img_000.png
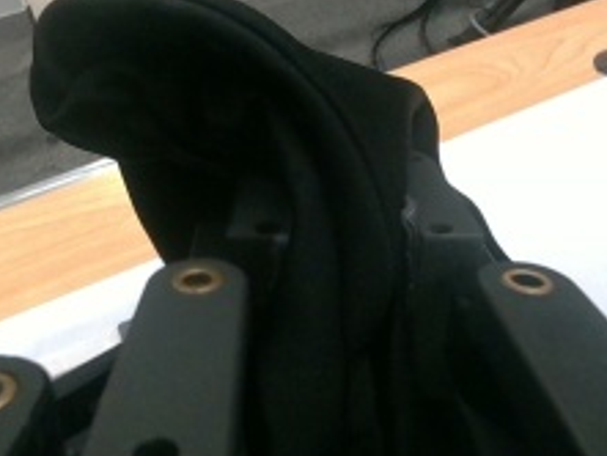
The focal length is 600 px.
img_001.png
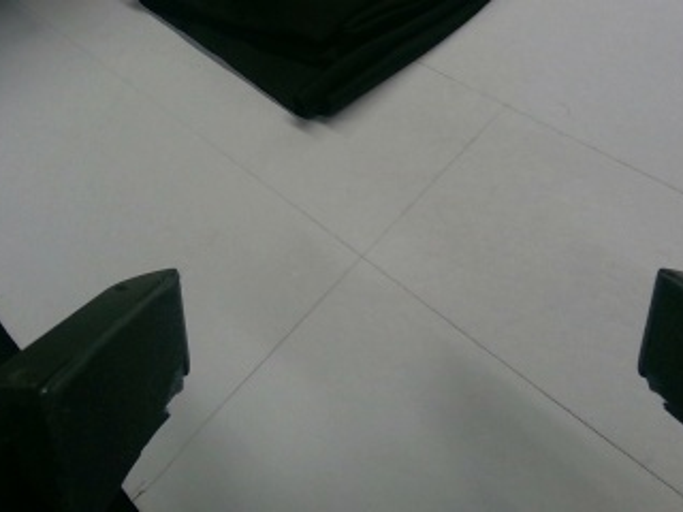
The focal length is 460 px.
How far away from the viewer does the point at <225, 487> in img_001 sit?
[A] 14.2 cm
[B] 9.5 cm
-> A
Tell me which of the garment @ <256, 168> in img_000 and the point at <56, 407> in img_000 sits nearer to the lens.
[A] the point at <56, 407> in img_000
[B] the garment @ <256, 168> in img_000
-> A
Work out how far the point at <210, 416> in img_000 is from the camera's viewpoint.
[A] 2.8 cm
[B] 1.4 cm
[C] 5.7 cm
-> C
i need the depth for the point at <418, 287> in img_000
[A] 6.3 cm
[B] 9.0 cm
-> B
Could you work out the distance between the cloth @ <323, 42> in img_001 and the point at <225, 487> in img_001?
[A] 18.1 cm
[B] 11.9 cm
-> A
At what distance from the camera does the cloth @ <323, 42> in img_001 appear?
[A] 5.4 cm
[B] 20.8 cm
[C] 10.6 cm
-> B
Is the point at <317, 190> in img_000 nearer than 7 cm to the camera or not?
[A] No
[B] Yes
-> A
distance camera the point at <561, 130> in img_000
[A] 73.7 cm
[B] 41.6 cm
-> B
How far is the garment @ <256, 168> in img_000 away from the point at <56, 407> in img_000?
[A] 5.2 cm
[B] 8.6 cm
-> A
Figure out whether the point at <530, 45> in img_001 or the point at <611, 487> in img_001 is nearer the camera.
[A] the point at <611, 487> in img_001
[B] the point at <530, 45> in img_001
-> A
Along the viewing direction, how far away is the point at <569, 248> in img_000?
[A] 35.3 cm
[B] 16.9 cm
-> A
